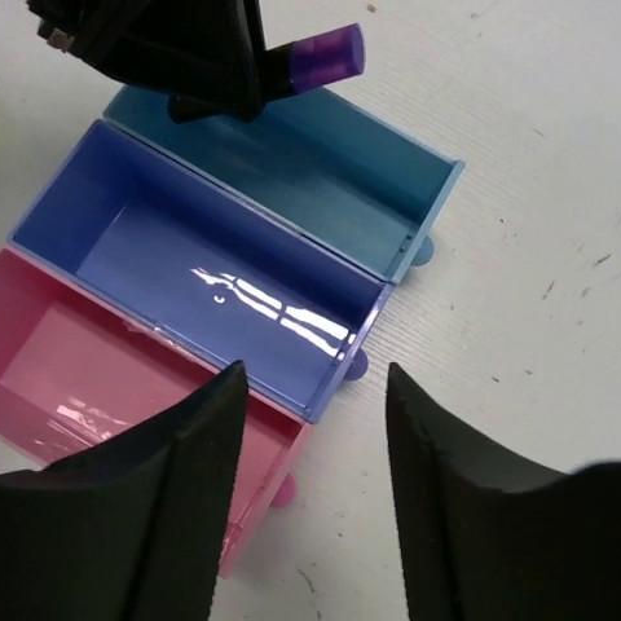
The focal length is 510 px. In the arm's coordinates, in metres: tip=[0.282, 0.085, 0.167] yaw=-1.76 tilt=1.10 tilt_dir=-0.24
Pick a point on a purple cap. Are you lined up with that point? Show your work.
Purple cap: pixel (329, 57)
Where the gripper would land, going straight down: (303, 399)
Gap right in the picture: about 0.006 m
Gap up in the picture: about 0.141 m
Picture right, in the arm's axes = (cos(yaw), sin(yaw)) = (cos(-1.76), sin(-1.76)) = (-0.188, -0.982)
Picture up, in the arm's axes = (-sin(yaw), cos(yaw)) = (0.982, -0.188)
Move = gap right * picture right + gap up * picture up = 0.006 * (-0.188, -0.982) + 0.141 * (0.982, -0.188) = (0.137, -0.032) m
Target = tip + move = (0.282, 0.085) + (0.137, -0.032) = (0.419, 0.053) m
Length of the move = sqrt(0.137^2 + (-0.032)^2) = 0.141 m
Lined up (within 0.02 m)? 0.141 >= 0.02, so no
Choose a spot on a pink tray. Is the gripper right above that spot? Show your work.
Pink tray: pixel (47, 369)
Where the gripper would land, going straight down: (303, 399)
Gap right in the picture: about -0.148 m
Gap up in the picture: about 0.016 m
Picture right, in the arm's axes = (cos(yaw), sin(yaw)) = (cos(-1.76), sin(-1.76)) = (-0.188, -0.982)
Picture up, in the arm's axes = (-sin(yaw), cos(yaw)) = (0.982, -0.188)
Move = gap right * picture right + gap up * picture up = -0.148 * (-0.188, -0.982) + 0.016 * (0.982, -0.188) = (0.044, 0.142) m
Target = tip + move = (0.282, 0.085) + (0.044, 0.142) = (0.326, 0.227) m
Length of the move = sqrt(0.044^2 + 0.142^2) = 0.149 m
Lined up (within 0.02 m)? 0.149 >= 0.02, so no
